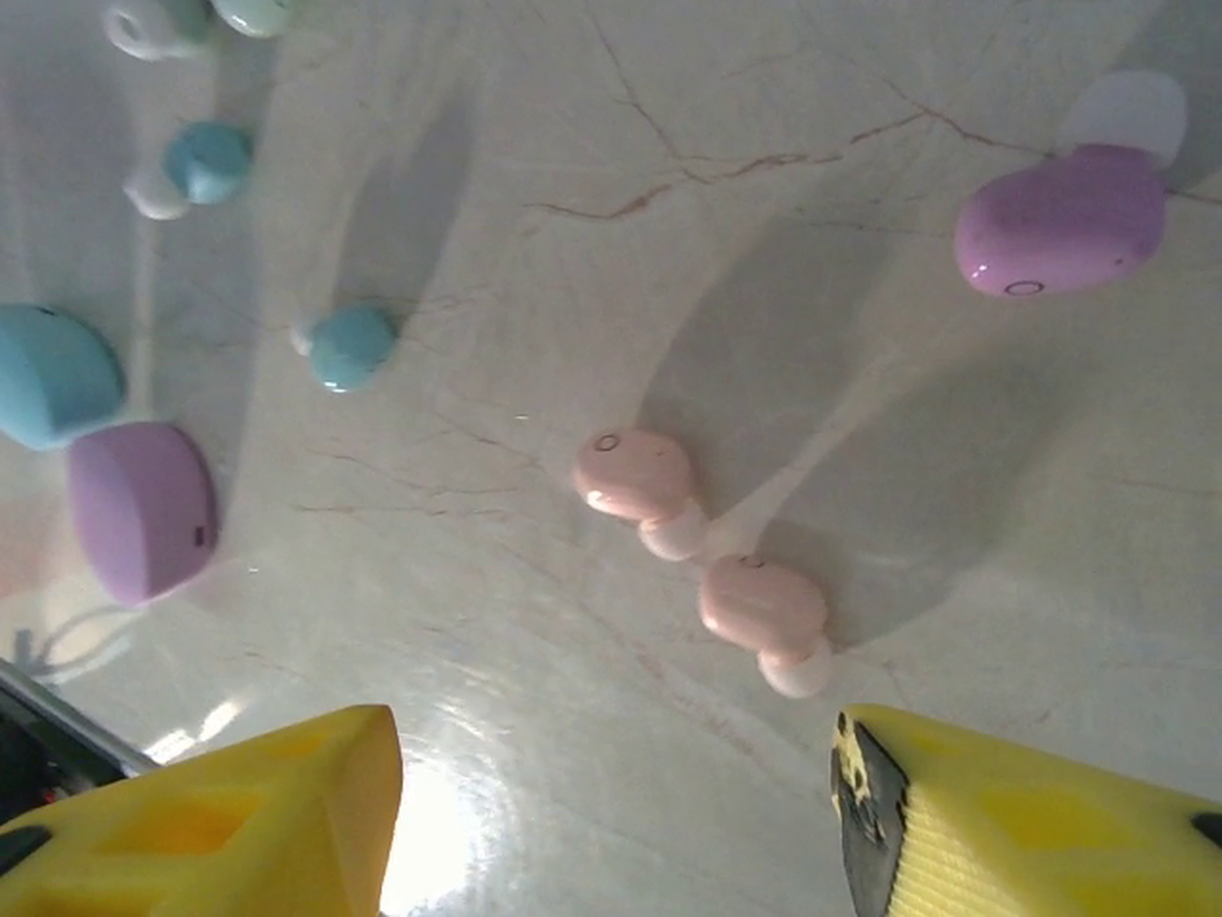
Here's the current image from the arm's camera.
| the purple case at (140, 505)_width | 46 millimeters |
| camera proximity the purple bud vs the teal case at (48, 373) | The purple bud |
| depth at the purple case at (140, 505) | 212 millimeters |
